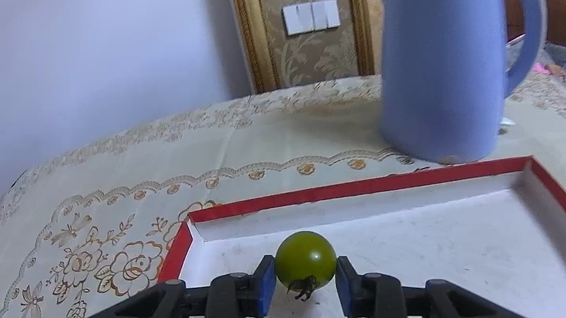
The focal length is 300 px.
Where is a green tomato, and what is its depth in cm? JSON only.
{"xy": [304, 258], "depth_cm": 13.6}
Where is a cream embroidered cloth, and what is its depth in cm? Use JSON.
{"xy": [89, 222], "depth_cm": 30.0}
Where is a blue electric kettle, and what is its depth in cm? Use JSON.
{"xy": [447, 82], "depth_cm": 24.4}
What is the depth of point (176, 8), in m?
0.71
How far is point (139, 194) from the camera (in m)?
0.33
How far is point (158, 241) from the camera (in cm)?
25.8
